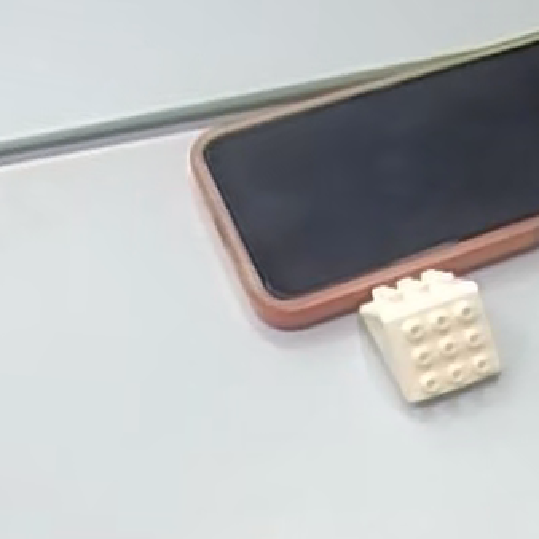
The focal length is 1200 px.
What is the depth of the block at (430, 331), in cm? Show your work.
Edges: (407, 277), (449, 397)
Physical size: about 3.7 cm
Apparent size = sqrt((449 - 407)^2 + (397 - 277)^2) = 127 px
Distance from the camera = focal length * physical size / apparent size = 1200 * 3.7 / 127 = 35.0 cm
